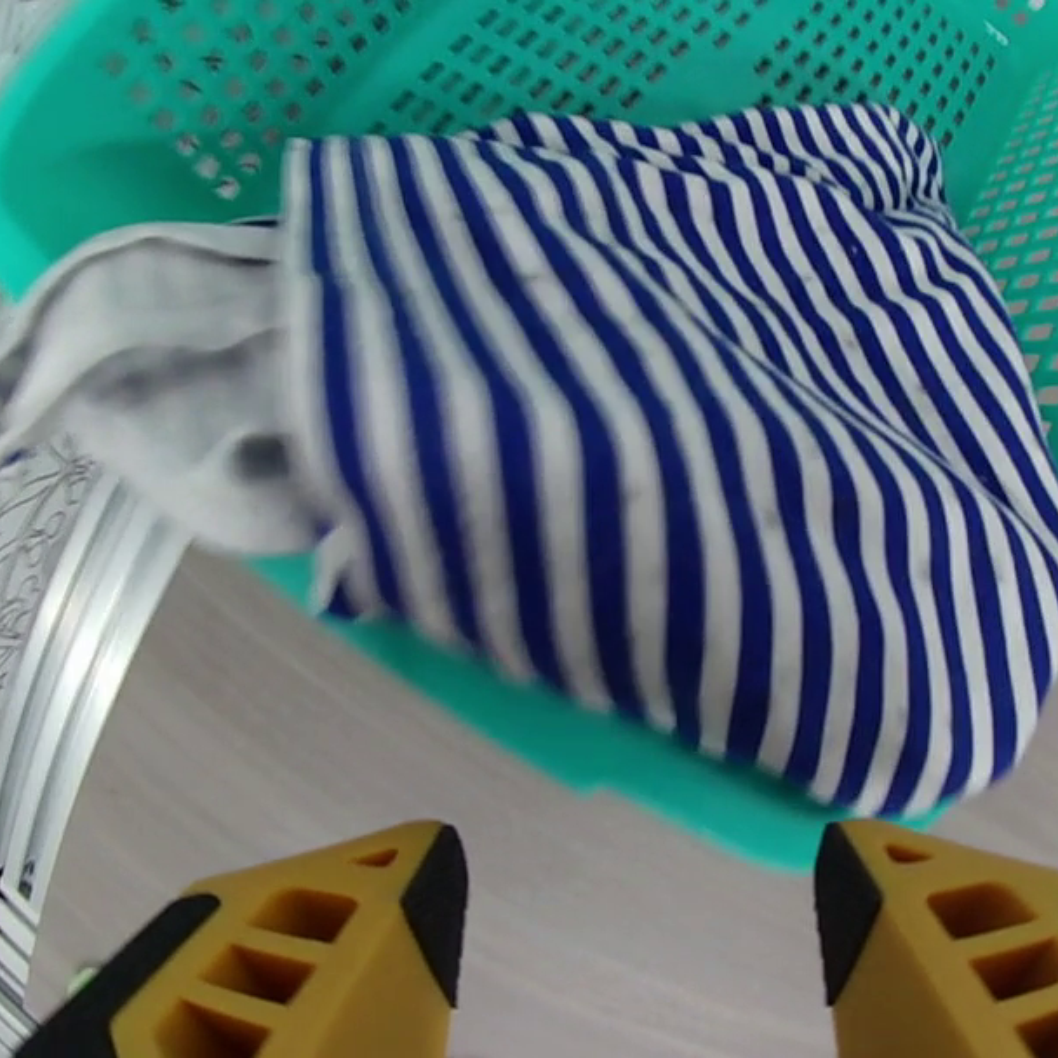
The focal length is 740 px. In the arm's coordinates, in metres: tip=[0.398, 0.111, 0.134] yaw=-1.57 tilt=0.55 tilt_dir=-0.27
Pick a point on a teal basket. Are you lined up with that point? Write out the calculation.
Teal basket: at (155, 108)
Spot straight below the gripper: (549, 699)
Gap right in the image ≈ -0.115 m
Gap up in the image ≈ 0.158 m
Image right, in the arm's axes = (cos(yaw), sin(yaw)) = (cos(-1.57), sin(-1.57)) = (0.001, -1.000)
Image up, in the arm's axes = (-sin(yaw), cos(yaw)) = (1.000, 0.001)
Move = gap right × image right + gap up × image up = -0.115 × (0.001, -1.000) + 0.158 × (1.000, 0.001) = (0.158, 0.115) m
Goal = tip + move = (0.398, 0.111) + (0.158, 0.115) = (0.556, 0.226) m
Distance to move = √(0.158² + 0.115²) = 0.195 m
Lined up (within 0.02 m)? 0.195 ≥ 0.02, so no
